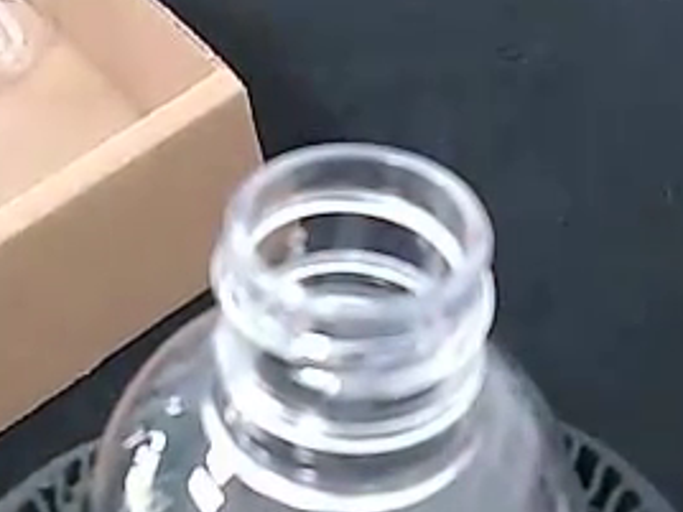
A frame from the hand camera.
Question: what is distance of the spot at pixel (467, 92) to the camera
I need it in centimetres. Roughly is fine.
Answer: About 27 centimetres from the camera.

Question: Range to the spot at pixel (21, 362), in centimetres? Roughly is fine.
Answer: Close to 23 centimetres.

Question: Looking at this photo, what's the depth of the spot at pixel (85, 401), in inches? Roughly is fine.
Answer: Depth: 9 inches.

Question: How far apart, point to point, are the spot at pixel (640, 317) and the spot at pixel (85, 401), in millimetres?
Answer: The distance is about 115 millimetres.

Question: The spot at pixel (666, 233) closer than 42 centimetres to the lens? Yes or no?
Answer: Yes

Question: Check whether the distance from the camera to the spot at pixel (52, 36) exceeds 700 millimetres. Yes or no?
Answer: No

